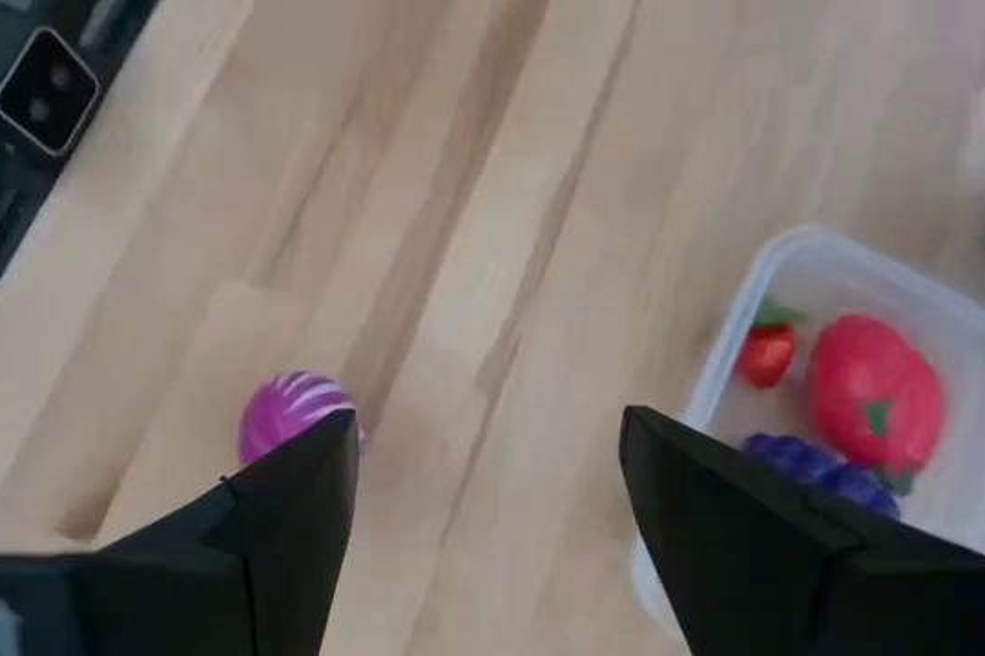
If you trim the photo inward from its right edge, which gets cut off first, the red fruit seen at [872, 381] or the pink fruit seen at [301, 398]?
the red fruit
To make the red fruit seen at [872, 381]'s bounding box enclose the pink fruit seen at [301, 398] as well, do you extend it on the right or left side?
left
